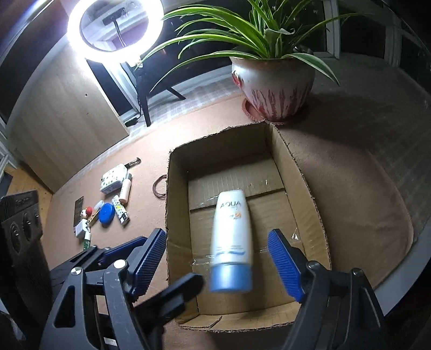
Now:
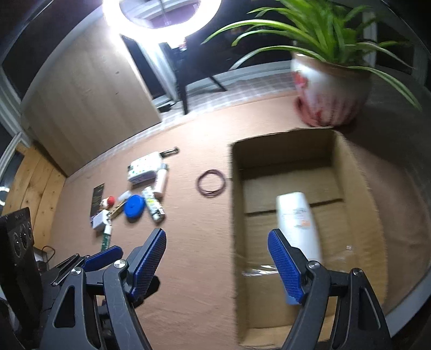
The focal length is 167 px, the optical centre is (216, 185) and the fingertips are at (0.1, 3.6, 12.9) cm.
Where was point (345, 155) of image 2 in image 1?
[280, 146]
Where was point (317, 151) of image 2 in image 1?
[258, 145]
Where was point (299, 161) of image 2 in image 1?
[240, 157]
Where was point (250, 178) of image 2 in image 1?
[195, 179]
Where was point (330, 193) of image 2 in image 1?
[271, 184]
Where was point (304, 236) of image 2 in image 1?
[238, 226]
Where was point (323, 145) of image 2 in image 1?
[262, 139]
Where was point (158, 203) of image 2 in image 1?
[123, 208]
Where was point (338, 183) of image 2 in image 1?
[279, 173]
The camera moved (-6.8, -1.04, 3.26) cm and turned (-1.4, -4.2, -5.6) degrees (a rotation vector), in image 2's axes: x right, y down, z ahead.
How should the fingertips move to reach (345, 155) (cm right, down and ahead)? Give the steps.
Same point in image 1: (280, 146)
Lens distortion: too large to triangulate
Depth ≈ 17.8 cm
Right of the camera ≈ 18.0 cm
Down from the camera ≈ -4.2 cm
From the fingertips = (right, down, depth) - fingertips = (18.0, -4.2, 17.8) - (0.1, 3.6, 12.9) = (17.9, -7.8, 4.9) cm
Between the fingers? no
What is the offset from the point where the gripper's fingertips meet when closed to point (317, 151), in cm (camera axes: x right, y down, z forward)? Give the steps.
Same point in image 1: (258, 145)
Lens distortion: too large to triangulate
Depth ≈ 22.9 cm
Right of the camera ≈ 16.4 cm
Down from the camera ≈ -5.6 cm
From the fingertips = (right, down, depth) - fingertips = (16.4, -5.6, 22.9) - (0.1, 3.6, 12.9) = (16.3, -9.2, 10.0) cm
Between the fingers? no
